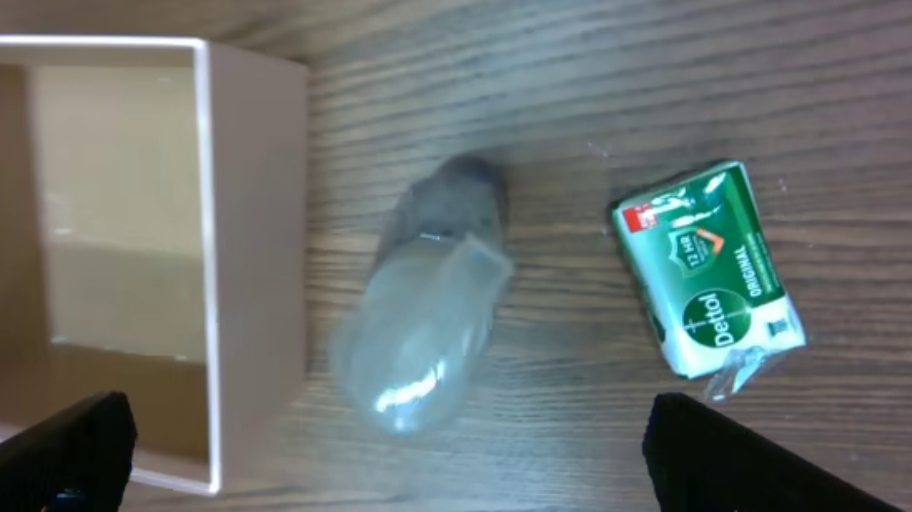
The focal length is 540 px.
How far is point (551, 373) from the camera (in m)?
0.291
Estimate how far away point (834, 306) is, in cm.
25.3
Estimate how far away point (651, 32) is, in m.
0.251
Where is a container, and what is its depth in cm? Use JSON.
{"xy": [80, 162], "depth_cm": 33.5}
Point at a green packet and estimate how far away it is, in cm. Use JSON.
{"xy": [721, 310], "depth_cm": 23.7}
